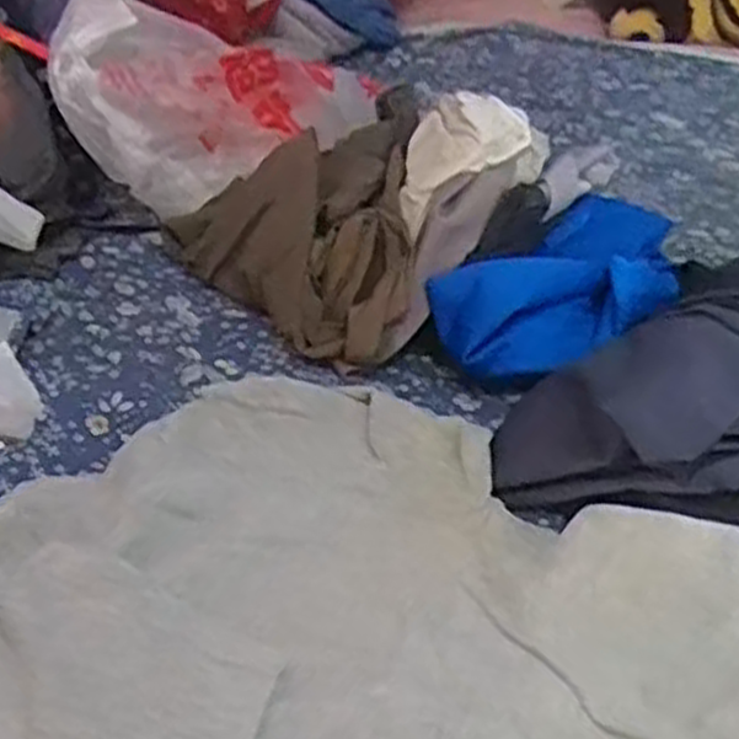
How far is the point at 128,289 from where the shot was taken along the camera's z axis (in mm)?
805

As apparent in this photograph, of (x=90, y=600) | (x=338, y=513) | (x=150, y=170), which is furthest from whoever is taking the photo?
(x=150, y=170)

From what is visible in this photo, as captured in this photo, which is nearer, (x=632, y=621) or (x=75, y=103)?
(x=632, y=621)

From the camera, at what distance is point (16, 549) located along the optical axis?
19.97 inches

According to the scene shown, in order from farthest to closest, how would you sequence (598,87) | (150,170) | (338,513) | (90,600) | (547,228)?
1. (598,87)
2. (150,170)
3. (547,228)
4. (338,513)
5. (90,600)

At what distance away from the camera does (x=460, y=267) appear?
2.314 ft

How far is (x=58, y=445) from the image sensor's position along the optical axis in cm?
63.2

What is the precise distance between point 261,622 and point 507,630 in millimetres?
123

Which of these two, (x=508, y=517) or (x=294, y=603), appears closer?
(x=294, y=603)

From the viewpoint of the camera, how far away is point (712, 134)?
1127mm

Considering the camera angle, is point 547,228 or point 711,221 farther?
point 711,221

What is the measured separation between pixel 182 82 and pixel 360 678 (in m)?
0.566

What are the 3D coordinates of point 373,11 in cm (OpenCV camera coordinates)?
(0.4, -49.1, 136.9)

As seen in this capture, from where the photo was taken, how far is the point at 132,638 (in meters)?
0.467

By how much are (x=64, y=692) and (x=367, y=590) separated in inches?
6.30

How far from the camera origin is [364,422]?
2.007 ft

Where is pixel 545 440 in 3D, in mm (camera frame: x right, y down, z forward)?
(104, 42, 585)

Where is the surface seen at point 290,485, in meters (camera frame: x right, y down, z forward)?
(-0.047, 0.069, 0.582)

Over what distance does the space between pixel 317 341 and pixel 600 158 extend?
276 millimetres

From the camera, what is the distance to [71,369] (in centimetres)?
70.1

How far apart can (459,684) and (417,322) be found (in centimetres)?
29.8

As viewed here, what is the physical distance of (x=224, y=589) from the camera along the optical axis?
50.5 centimetres

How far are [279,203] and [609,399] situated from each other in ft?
1.195
